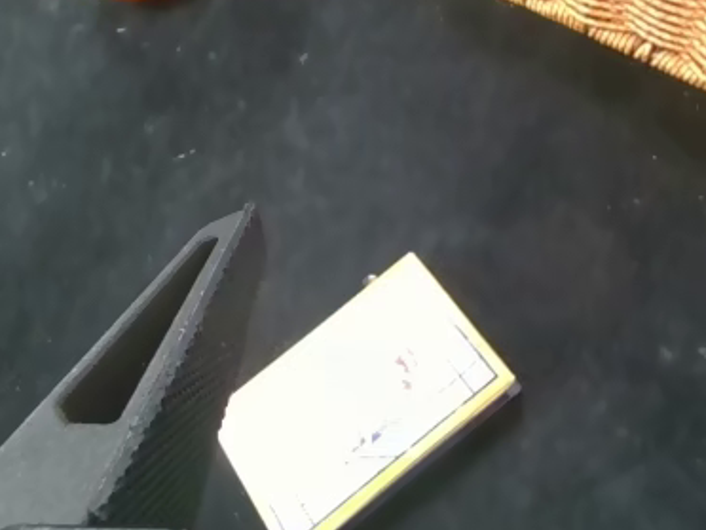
Between the spot at pixel (236, 270) and the box at (371, 397), the more distant from the lens is the box at (371, 397).
The distance from the camera to the spot at pixel (399, 76) is 28.1 cm.
Seen from the camera, the spot at pixel (500, 242) lies at a depth of 23.6 cm.
